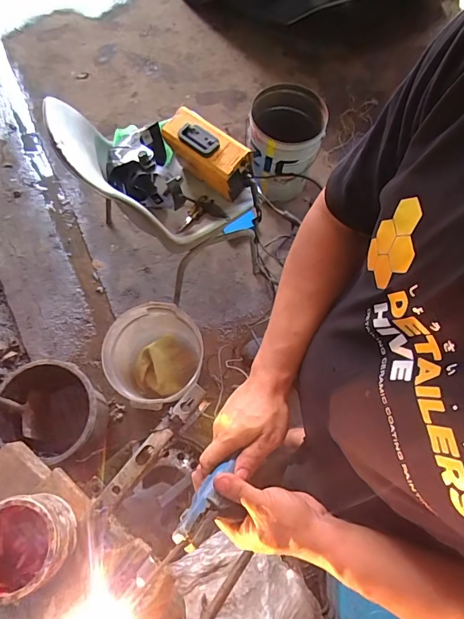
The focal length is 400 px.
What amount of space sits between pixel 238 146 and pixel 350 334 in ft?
3.021

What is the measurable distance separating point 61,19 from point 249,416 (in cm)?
272.6

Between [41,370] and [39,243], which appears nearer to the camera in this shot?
[41,370]

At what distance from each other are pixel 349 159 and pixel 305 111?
52.25 inches

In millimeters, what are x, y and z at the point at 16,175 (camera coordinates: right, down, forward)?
(-1006, -625, 1854)

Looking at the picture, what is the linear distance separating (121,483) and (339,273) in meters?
0.394

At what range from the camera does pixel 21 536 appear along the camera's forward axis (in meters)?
0.514

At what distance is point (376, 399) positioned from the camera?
0.337 meters

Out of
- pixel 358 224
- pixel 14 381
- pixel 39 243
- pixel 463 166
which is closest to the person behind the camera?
pixel 463 166

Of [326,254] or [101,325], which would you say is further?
[101,325]

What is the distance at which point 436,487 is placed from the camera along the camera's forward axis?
0.909ft

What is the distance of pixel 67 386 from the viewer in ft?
4.416

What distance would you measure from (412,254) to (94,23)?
2673mm

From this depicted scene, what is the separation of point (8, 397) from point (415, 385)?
4.147 ft

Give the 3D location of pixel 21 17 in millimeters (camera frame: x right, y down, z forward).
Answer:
(-1174, -1631, 2222)

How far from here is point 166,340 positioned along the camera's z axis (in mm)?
1519

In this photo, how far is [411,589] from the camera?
0.366m

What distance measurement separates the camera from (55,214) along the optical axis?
1.748 meters

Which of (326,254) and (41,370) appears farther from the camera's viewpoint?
(41,370)

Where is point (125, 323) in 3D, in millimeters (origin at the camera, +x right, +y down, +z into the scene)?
(-355, 48, 1321)

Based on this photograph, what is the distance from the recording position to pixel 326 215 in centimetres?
47.4

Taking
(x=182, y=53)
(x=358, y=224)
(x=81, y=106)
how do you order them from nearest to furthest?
(x=358, y=224), (x=81, y=106), (x=182, y=53)

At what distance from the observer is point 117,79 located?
2.075 metres
